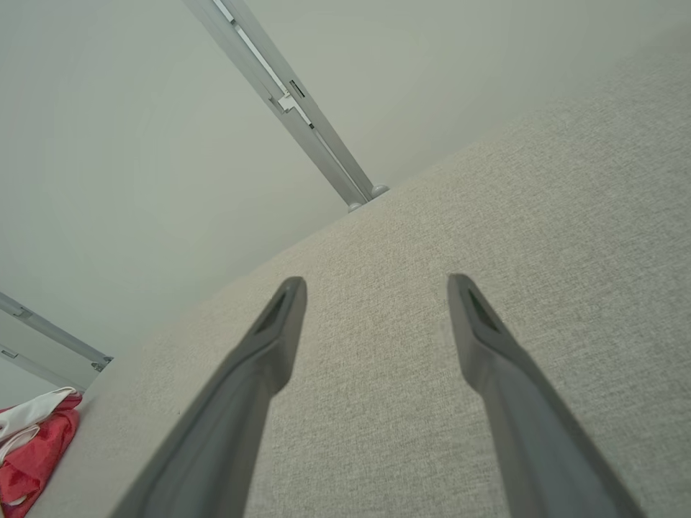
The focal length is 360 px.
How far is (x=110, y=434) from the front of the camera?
415 mm

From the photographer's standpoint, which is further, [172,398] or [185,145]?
[185,145]

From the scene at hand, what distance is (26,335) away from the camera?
3.390 ft

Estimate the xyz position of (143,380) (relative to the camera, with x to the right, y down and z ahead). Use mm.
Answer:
(-259, 157, 464)

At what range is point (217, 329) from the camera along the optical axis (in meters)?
0.43

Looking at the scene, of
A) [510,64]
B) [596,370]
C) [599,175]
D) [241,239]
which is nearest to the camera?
[596,370]

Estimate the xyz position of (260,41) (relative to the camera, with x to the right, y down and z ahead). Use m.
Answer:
(-0.146, -0.374, 0.608)

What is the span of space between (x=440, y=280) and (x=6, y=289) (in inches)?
49.41

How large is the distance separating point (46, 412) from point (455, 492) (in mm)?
565

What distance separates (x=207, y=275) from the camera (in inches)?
36.92

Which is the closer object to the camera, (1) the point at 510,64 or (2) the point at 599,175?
(2) the point at 599,175

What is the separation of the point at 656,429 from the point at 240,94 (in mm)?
722

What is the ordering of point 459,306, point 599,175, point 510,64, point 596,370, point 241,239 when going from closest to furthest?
point 459,306
point 596,370
point 599,175
point 510,64
point 241,239

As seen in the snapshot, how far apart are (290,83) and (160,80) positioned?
236 mm

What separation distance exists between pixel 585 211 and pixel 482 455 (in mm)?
163

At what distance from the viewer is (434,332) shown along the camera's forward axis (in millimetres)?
225

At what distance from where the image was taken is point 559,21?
55.7 cm

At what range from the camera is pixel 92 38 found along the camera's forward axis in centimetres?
61.2

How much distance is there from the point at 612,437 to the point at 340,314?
0.20 m

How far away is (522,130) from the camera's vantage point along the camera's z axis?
342 millimetres

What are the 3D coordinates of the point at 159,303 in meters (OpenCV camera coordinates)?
(-0.516, 0.126, 1.008)

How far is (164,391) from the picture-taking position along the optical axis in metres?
0.40

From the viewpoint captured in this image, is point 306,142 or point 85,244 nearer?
point 306,142
